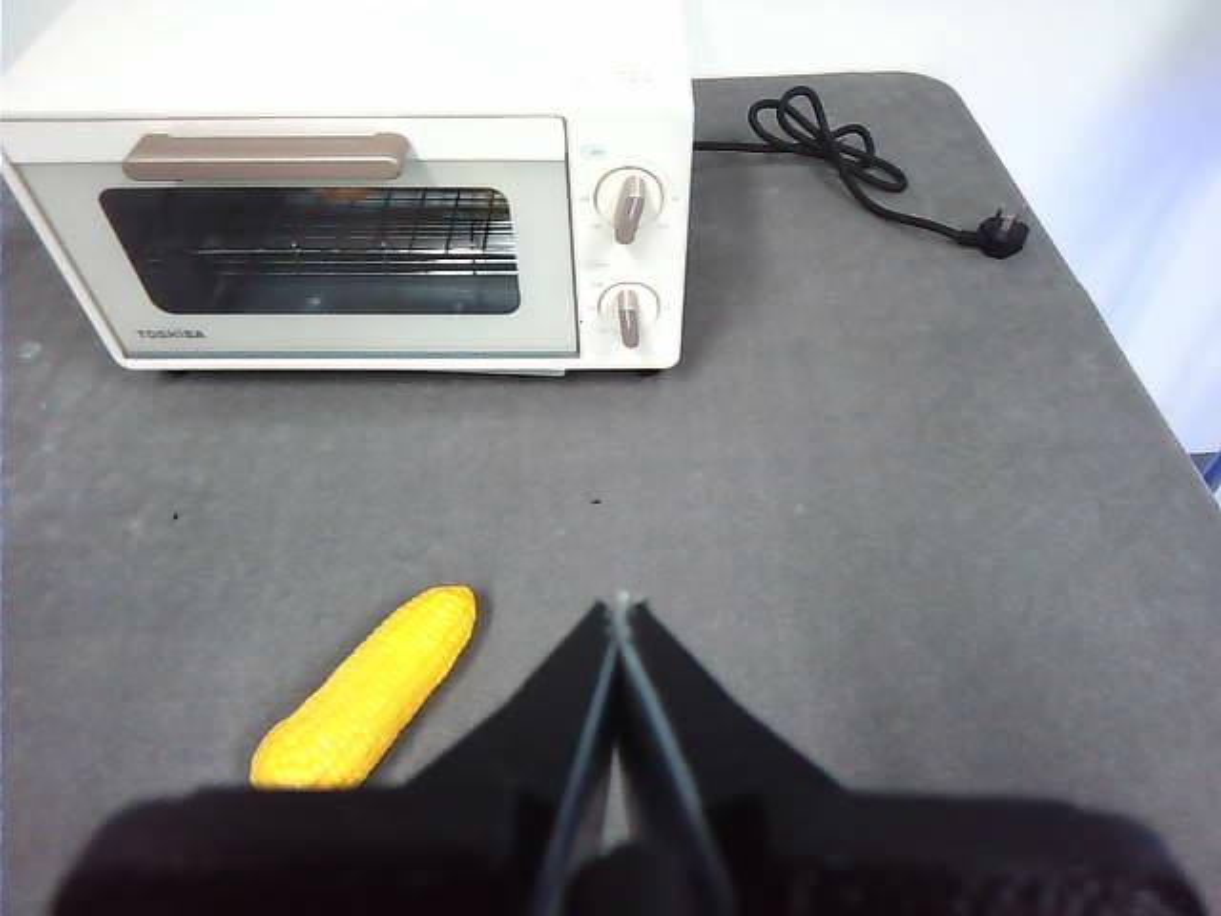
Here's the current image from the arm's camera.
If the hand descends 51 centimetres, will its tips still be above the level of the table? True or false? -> False
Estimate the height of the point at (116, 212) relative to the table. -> 13.8 centimetres
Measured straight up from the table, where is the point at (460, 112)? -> 20.0 centimetres
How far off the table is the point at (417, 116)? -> 19.7 centimetres
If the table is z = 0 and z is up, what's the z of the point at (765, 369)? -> 0.0 centimetres
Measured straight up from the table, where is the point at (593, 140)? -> 18.6 centimetres
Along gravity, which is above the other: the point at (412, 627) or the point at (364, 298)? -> The point at (364, 298)
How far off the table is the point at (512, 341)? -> 4.7 centimetres
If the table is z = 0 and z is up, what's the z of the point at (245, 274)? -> 9.4 centimetres
